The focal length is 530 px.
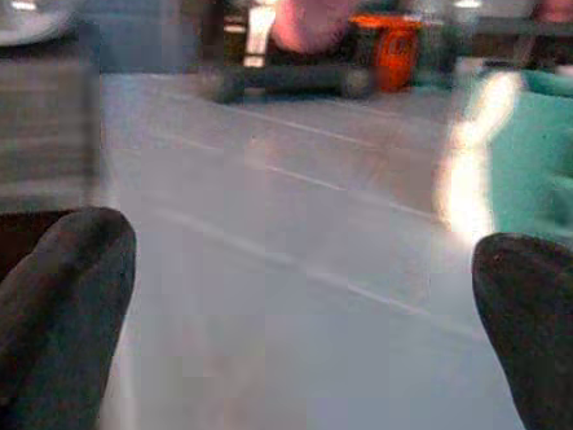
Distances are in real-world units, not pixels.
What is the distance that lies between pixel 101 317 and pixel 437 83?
667 millimetres

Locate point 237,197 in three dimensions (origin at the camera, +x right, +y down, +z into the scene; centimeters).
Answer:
(-3.3, -1.2, 34.9)

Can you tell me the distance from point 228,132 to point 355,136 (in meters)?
0.116

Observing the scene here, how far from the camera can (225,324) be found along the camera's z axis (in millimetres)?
231

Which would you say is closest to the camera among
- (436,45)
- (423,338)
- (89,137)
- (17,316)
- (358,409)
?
(17,316)

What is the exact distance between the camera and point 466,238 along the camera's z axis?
12.28 inches

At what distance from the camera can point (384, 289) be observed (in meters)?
0.267

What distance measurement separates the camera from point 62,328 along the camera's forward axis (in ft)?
0.220

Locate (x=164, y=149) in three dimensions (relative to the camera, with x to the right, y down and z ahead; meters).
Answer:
(-0.097, -0.052, 0.419)

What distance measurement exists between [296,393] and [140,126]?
331 mm

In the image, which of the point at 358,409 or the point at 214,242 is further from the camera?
the point at 214,242

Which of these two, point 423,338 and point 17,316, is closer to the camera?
point 17,316

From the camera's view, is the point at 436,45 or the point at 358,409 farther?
the point at 436,45

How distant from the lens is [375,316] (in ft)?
0.806

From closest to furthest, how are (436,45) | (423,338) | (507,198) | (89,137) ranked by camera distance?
(423,338)
(507,198)
(89,137)
(436,45)

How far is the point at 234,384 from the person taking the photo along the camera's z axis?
201 mm

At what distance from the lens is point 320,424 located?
7.38 inches

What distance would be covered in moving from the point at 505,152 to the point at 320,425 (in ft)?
0.563

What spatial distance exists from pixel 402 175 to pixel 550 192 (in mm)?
142

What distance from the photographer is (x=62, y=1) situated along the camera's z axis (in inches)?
25.22

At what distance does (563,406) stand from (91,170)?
1.140ft

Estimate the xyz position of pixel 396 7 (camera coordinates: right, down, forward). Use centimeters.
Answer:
(15.3, -29.1, 73.8)

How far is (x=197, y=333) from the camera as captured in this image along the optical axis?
0.224 m
